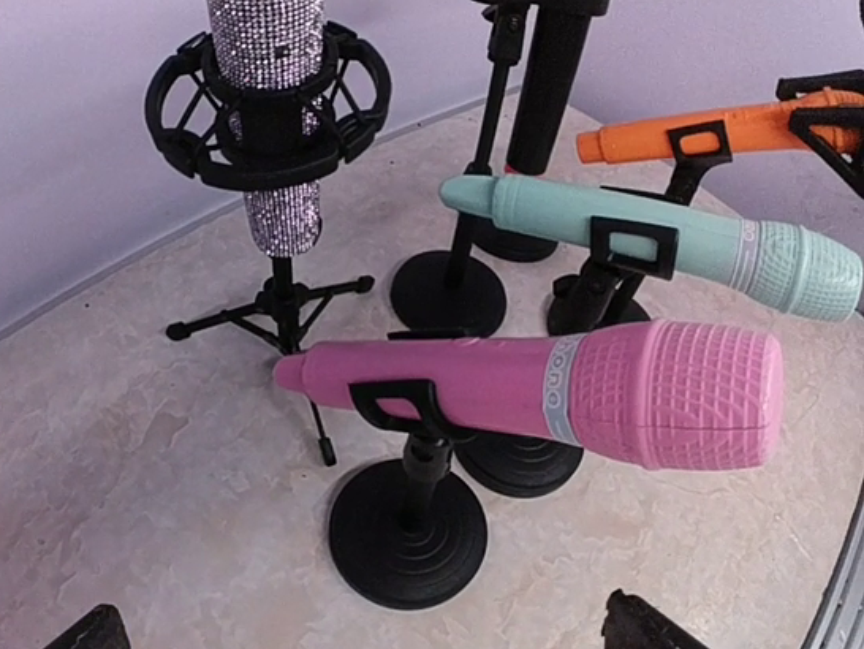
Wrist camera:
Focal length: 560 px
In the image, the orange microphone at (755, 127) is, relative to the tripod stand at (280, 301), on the right.
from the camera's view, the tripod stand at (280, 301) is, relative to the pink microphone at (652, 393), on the left.
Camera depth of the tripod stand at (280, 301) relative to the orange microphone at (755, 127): farther.
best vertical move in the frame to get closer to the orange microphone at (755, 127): up
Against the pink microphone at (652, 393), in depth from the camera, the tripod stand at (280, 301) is farther.
